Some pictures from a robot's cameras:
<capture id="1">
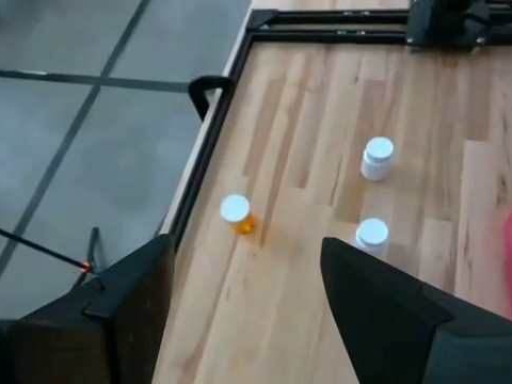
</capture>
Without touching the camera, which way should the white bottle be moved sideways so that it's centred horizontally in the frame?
left
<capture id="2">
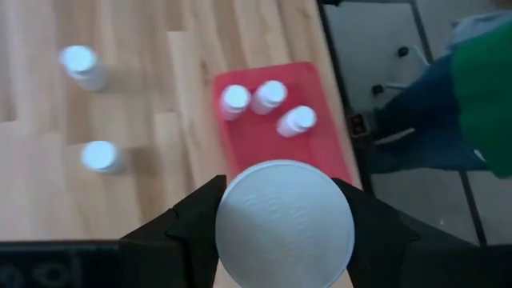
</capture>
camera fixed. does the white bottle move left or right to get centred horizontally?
right
